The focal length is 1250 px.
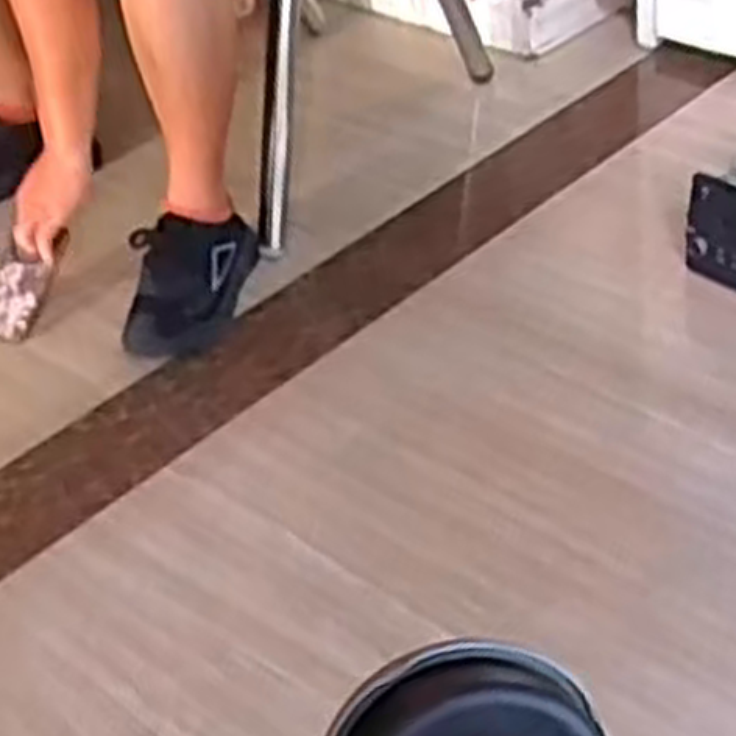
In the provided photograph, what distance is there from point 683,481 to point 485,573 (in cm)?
22.5

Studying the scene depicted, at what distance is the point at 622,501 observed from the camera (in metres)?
1.166

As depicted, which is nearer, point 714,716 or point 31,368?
point 714,716

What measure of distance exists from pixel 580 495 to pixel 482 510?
99 millimetres

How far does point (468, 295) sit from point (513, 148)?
1.466 feet

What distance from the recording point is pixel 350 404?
133.9 cm

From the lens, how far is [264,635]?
1099 mm

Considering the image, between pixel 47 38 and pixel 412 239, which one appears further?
pixel 412 239

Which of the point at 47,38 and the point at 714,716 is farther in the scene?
the point at 47,38

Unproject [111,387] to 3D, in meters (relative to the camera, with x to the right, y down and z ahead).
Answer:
(-0.270, 0.025, 1.406)

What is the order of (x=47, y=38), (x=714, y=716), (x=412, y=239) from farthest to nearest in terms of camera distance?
1. (x=412, y=239)
2. (x=47, y=38)
3. (x=714, y=716)

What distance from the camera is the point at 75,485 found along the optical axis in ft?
4.294

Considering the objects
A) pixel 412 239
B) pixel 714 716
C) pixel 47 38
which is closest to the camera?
pixel 714 716

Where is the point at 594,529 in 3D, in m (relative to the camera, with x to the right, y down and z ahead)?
(0.210, 0.149, 1.145)

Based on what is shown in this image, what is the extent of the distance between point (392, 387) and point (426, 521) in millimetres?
233

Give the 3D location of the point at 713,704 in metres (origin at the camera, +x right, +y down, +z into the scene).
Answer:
(0.275, 0.268, 0.957)

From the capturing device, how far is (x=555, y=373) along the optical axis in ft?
4.271

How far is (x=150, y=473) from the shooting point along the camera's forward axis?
1300 millimetres

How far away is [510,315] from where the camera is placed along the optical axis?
1.387 m

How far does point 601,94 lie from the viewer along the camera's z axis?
1789 millimetres

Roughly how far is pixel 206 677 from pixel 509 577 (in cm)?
27.5

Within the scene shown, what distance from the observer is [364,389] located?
135.6cm

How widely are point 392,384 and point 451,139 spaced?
1.698 ft
